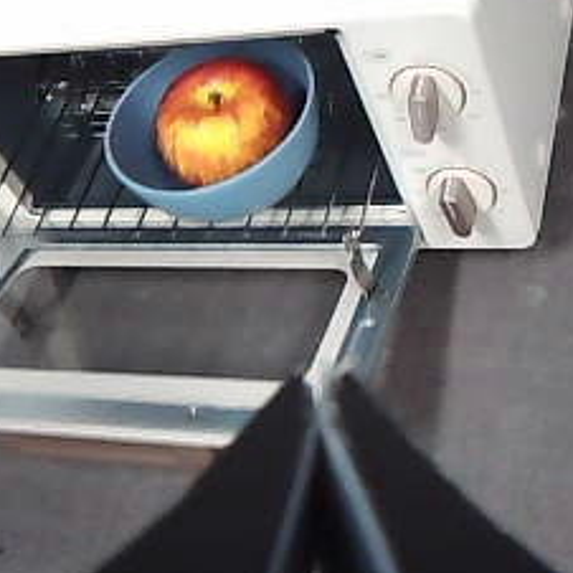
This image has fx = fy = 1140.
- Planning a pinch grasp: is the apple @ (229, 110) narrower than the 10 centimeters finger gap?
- yes
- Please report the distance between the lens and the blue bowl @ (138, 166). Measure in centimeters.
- about 62.1 centimeters
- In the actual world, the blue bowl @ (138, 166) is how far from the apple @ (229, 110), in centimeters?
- about 6.9 centimeters
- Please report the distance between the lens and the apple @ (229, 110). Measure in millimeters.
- about 587 millimeters
